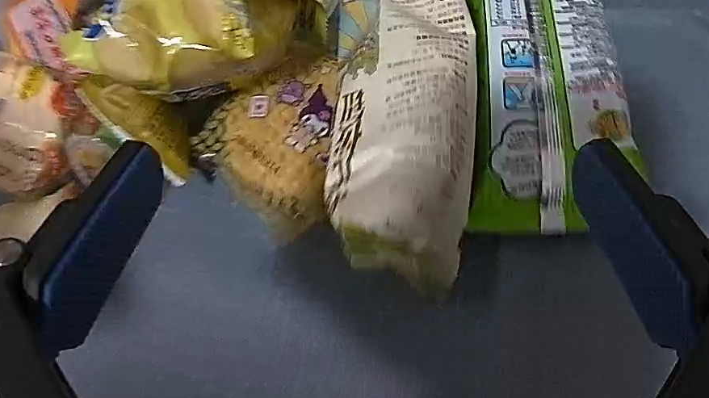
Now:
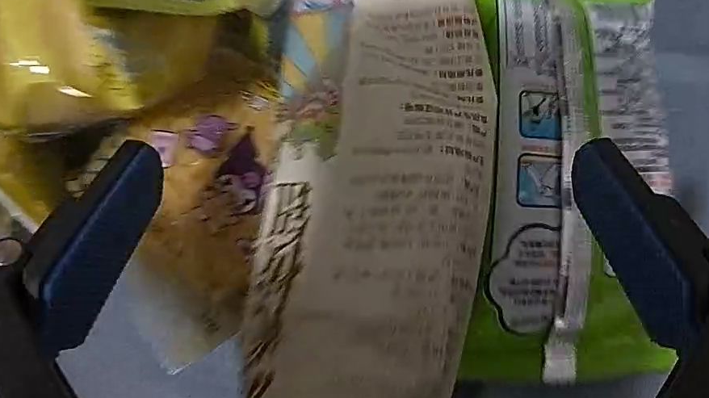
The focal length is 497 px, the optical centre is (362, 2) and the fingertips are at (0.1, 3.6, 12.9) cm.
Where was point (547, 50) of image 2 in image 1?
[520, 13]
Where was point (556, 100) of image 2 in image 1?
[528, 43]
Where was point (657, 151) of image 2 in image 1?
[606, 67]
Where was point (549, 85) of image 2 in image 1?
[522, 34]
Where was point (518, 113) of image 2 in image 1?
[500, 53]
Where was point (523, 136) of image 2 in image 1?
[506, 67]
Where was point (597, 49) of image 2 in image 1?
[557, 8]
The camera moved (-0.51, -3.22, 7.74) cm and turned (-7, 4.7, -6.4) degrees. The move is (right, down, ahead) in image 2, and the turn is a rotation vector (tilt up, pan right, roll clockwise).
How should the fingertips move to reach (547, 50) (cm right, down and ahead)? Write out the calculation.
In image 1: (520, 13)
Lens distortion: small
Corrected for the turn = (520, 13) rotated by (7, -4.7, 6.4) degrees = (478, -32)
Parallax in y = -32 - 50 = -82 px
Pixels from centre = -32 - 2 = -34 px
Depth = (focal length · move down - pixels from centre · move ahead) / parallax = (497 · (-3.22) - (-34) · 7.74) / (-82) = (-1600.34 - (-263.16)) / (-82) = -1337.18 / (-82) = 16.3 cm
Right of the camera ≈ 6.4 cm
Down from the camera ≈ 1.6 cm
Offset = (right, down, depth) - fingertips = (6.4, 1.6, 16.3) - (0.1, 3.6, 12.9) = (6.3, -2.0, 3.4) cm
Between the fingers? no
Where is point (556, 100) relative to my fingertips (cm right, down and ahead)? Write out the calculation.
In image 1: (528, 43)
Lens distortion: large, but it mostly cancels out here
Corrected for the turn = (528, 43) rotated by (7, -4.7, 6.4) degrees = (481, -2)
Parallax in y = -2 - 100 = -102 px
Pixels from centre = -2 - 2 = -4 px
Depth = (focal length · move down - pixels from centre · move ahead) / parallax = (497 · (-3.22) - (-4) · 7.74) / (-102) = (-1600.34 - (-30.96)) / (-102) = -1569.38 / (-102) = 15.4 cm
Right of the camera ≈ 6.5 cm
Down from the camera ≈ 3.2 cm
Offset = (right, down, depth) - fingertips = (6.5, 3.2, 15.4) - (0.1, 3.6, 12.9) = (6.4, -0.4, 2.5) cm
Between the fingers? no
